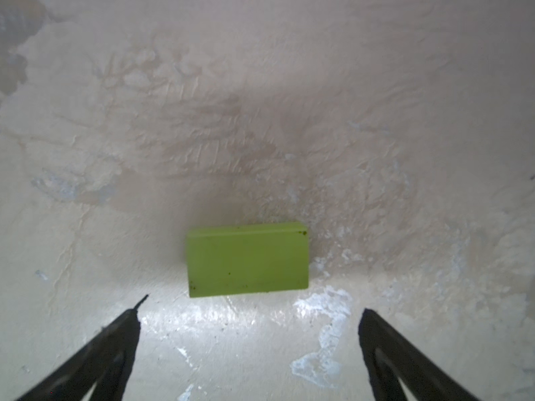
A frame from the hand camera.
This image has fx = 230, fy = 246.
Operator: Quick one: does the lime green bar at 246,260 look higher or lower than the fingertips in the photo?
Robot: higher
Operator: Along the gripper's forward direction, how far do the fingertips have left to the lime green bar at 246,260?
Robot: 2.4 cm
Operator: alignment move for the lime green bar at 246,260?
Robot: left by 0.0 cm, up by 1.3 cm
